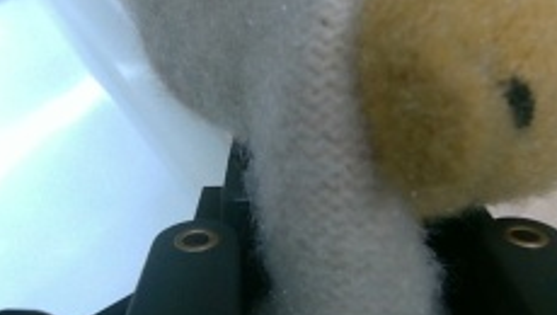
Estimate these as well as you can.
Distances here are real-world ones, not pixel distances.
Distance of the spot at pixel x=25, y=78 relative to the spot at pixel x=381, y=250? 24.6 cm
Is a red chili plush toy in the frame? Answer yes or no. no
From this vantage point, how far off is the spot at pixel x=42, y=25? 27.4 cm
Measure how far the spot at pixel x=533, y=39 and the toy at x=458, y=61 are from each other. 0.9 cm
